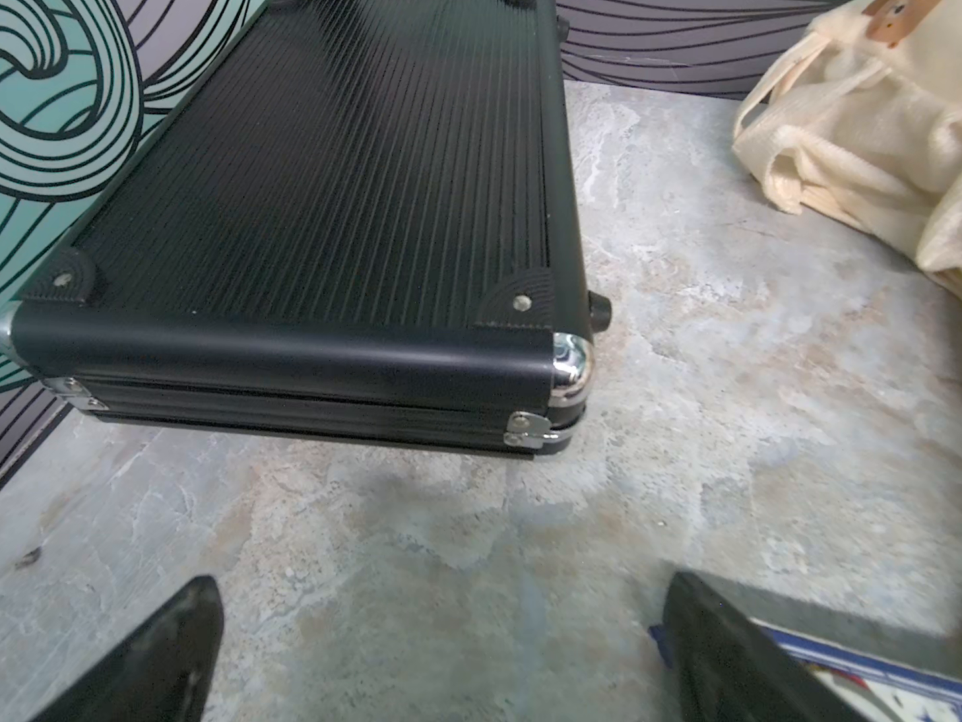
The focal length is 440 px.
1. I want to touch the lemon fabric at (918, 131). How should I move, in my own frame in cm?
Right by 21.2cm; up by 7.4cm; forward by 15.2cm.
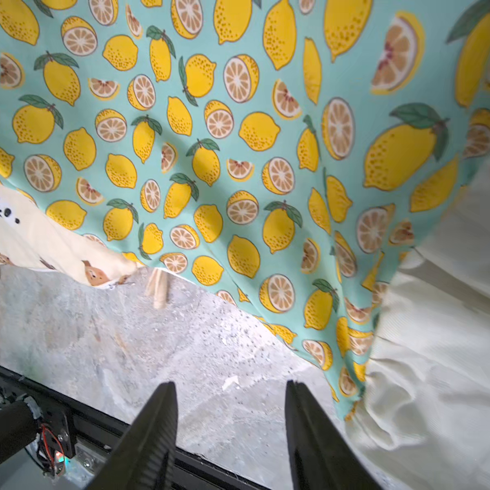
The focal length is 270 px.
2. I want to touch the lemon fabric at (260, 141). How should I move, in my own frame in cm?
Right by 2.3cm; up by 6.6cm; forward by 10.8cm.
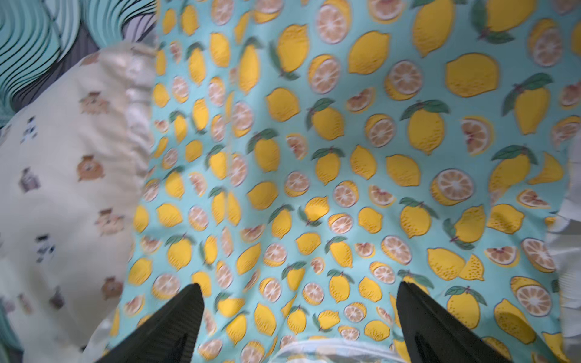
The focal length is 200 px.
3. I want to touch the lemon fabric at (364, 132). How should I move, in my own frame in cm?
Right by 5.5cm; up by 4.9cm; forward by 9.3cm.
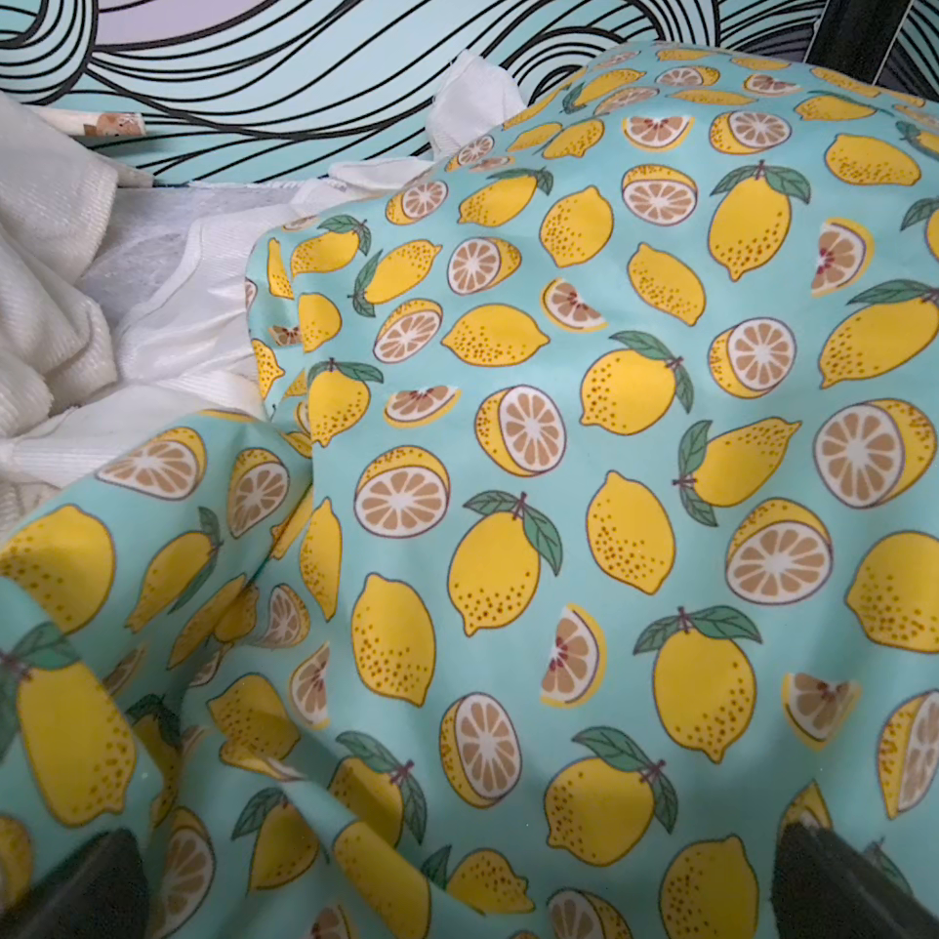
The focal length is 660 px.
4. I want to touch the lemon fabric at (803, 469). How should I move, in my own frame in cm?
Right by 8.0cm; up by 2.9cm; forward by 6.9cm.
